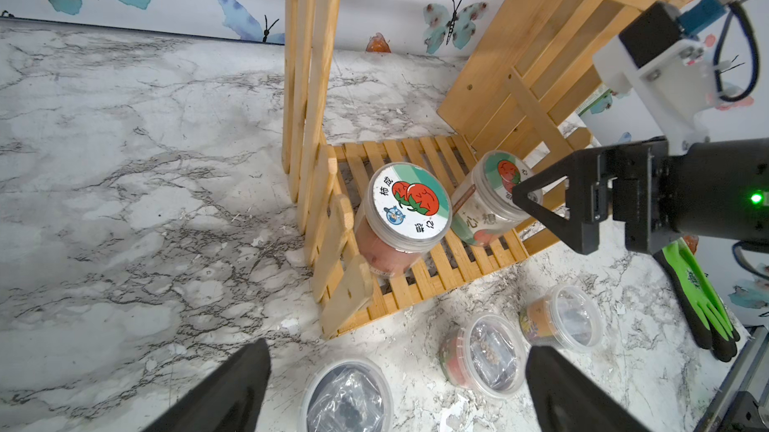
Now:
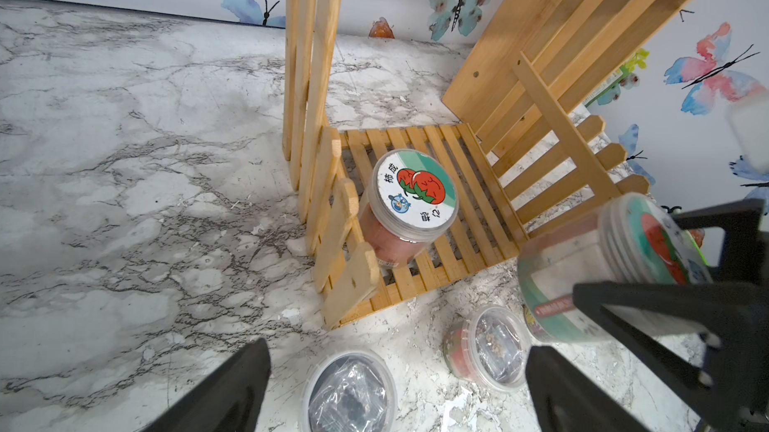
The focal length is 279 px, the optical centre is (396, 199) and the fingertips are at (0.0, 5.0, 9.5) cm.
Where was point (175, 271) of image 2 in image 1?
[178, 283]
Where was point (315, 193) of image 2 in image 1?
[313, 205]
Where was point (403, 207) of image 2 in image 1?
[398, 219]
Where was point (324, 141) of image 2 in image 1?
[321, 158]
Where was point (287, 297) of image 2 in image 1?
[286, 307]
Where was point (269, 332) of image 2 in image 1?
[268, 342]
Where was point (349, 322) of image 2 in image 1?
[347, 331]
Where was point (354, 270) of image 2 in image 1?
[349, 281]
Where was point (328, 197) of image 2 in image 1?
[325, 209]
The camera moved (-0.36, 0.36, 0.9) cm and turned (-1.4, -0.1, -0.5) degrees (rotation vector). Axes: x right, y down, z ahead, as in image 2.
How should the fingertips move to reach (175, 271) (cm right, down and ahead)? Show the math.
Same point in image 1: (178, 283)
Lens distortion: small
With the camera's turn undone = (178, 283) rotated by (1.4, 0.1, 0.5) degrees = (180, 274)
Shift in x = 180 - 175 = 5 px, too small to triangulate
Estimated depth ≈ 24.6 cm
Right of the camera ≈ -19.6 cm
Down from the camera ≈ 5.9 cm
Offset = (right, down, depth) - fingertips = (-19.6, 5.9, 24.6) - (0.0, 5.0, 9.5) = (-19.6, 0.9, 15.1) cm
If I closed now, would that point be between the fingertips? no
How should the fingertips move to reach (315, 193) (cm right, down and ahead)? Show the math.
Same point in image 1: (313, 205)
Lens distortion: small
With the camera's turn undone = (313, 205) rotated by (1.4, 0.1, 0.5) degrees = (314, 197)
Shift in y = 197 - 193 = 4 px, too small to triangulate
Estimated depth ≈ 21.2 cm
Right of the camera = (x - centre x) × depth / focal length = (315 - 396) × 21.2 / 279 = -6.2 cm
Down from the camera = (y - centre y) × depth / focal length = (193 - 199) × 21.2 / 279 = -0.5 cm
Offset = (right, down, depth) - fingertips = (-6.2, -0.5, 21.2) - (0.0, 5.0, 9.5) = (-6.2, -5.5, 11.7) cm
If I closed now, would that point be between the fingertips? no
